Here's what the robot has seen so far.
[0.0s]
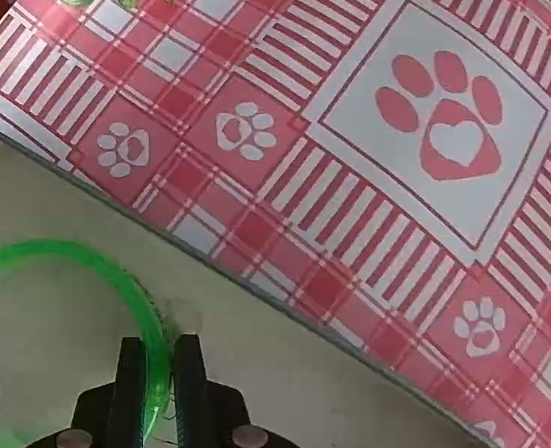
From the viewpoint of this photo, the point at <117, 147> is 14.3 cm away.
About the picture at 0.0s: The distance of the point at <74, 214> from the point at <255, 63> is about 7.7 cm.
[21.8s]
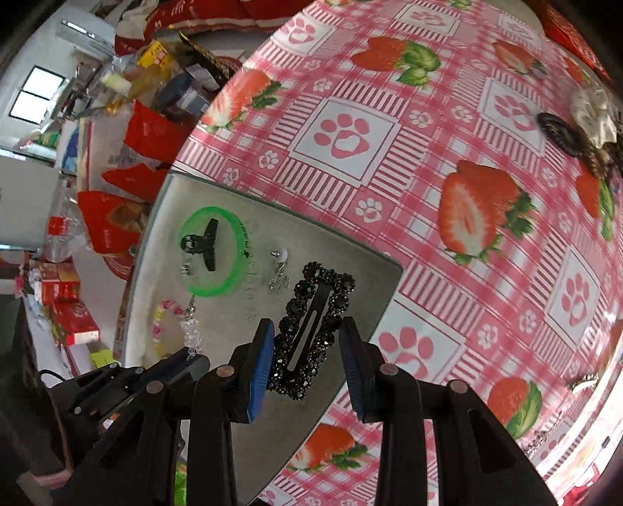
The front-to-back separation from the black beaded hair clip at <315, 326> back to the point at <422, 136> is 3.4 cm.
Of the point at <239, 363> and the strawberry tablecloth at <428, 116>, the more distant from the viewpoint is the strawberry tablecloth at <428, 116>.
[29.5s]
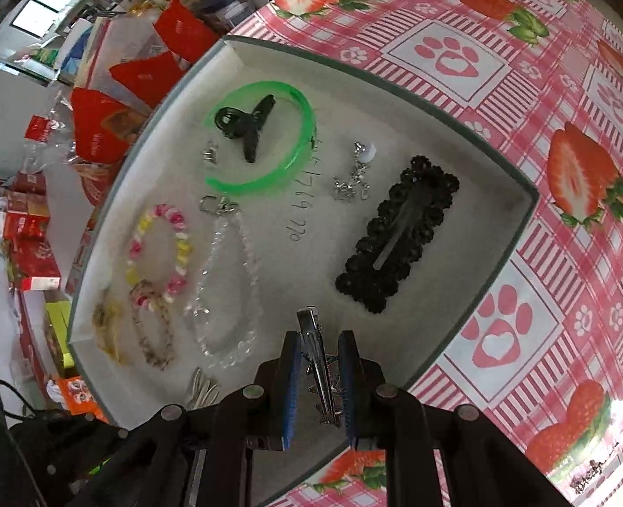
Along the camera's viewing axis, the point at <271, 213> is 14.7 cm out.
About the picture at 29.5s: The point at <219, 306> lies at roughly 15.2 cm from the camera.
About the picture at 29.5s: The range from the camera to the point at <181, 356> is 15.8 cm.
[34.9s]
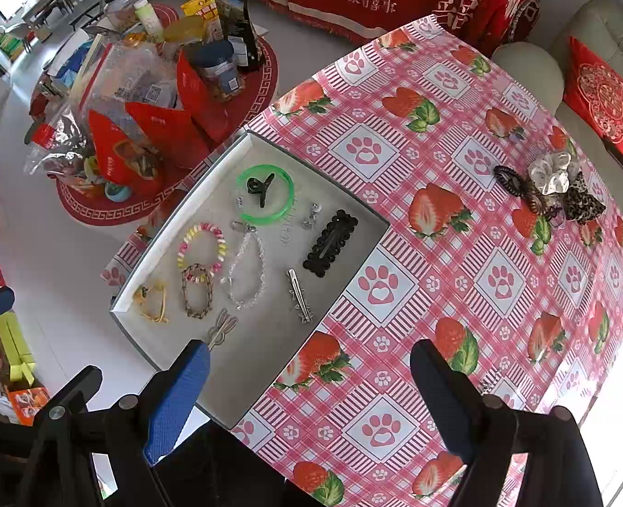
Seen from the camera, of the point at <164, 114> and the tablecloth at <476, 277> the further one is the point at <164, 114>.
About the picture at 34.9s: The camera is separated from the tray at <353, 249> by 32.6 cm.
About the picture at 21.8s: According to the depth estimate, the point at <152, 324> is 22.3 cm from the camera.
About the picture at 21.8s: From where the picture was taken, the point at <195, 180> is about 18.2 cm away.
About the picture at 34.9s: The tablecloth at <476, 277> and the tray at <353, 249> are 17.0 cm apart.
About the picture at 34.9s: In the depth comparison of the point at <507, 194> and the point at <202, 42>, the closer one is the point at <507, 194>.
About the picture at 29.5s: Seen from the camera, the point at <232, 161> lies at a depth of 15.4 cm.
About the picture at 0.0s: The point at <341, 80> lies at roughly 14.5 cm from the camera.
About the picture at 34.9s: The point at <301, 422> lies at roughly 29.2 cm from the camera.
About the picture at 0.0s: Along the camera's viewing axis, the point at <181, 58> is 14.6 cm out.
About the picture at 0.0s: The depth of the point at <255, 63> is 14.6 cm.
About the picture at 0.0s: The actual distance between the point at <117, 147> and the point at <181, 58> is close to 3.8 cm.
